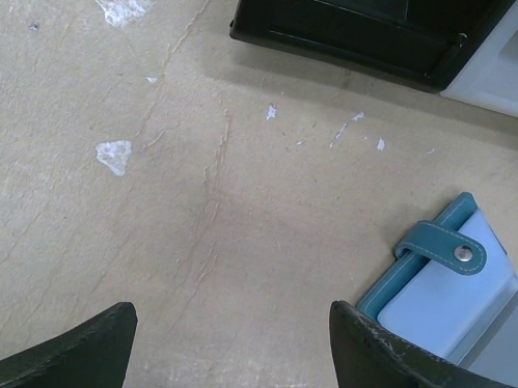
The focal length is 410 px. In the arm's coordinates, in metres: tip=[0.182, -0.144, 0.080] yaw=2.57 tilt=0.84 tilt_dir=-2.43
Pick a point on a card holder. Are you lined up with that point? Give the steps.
Card holder: at (466, 302)
Where the gripper would land if lowered straight down: (196, 286)
Offset right in the picture ≈ 0.170 m
Offset up in the picture ≈ -0.015 m
Picture right, in the arm's axes = (cos(yaw), sin(yaw)) = (cos(2.57), sin(2.57)) = (-0.841, 0.541)
Picture up, in the arm's axes = (-sin(yaw), cos(yaw)) = (-0.541, -0.841)
Move = offset right * picture right + offset up * picture up = 0.170 * (-0.841, 0.541) + (-0.015) * (-0.541, -0.841) = (-0.135, 0.105) m
Goal = tip + move = (0.182, -0.144) + (-0.135, 0.105) = (0.047, -0.039) m
Distance to move = sqrt((-0.135)^2 + 0.105^2) = 0.171 m
Lined up (within 0.02 m)? 0.171 >= 0.02, so no
